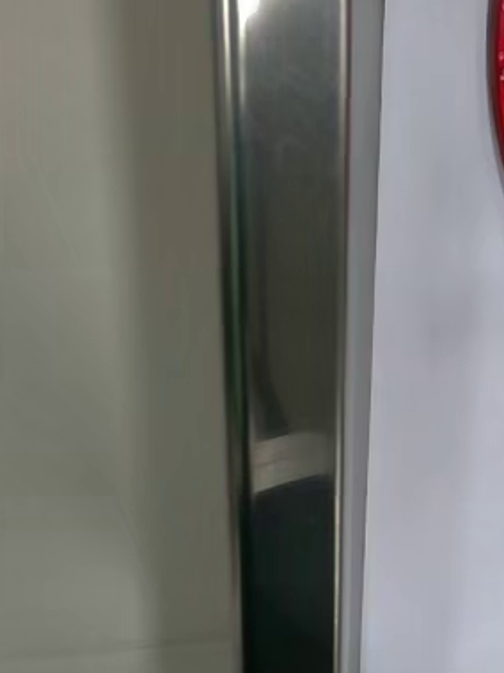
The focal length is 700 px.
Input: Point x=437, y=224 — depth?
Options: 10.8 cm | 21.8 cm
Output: 10.8 cm
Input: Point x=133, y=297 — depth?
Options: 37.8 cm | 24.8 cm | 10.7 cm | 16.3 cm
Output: 10.7 cm
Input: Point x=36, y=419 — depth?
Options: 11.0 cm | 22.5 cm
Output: 11.0 cm
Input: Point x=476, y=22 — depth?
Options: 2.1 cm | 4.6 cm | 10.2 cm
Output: 10.2 cm
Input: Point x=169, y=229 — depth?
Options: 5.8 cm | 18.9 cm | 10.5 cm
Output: 10.5 cm
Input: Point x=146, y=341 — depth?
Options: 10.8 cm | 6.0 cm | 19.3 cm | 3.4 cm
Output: 10.8 cm
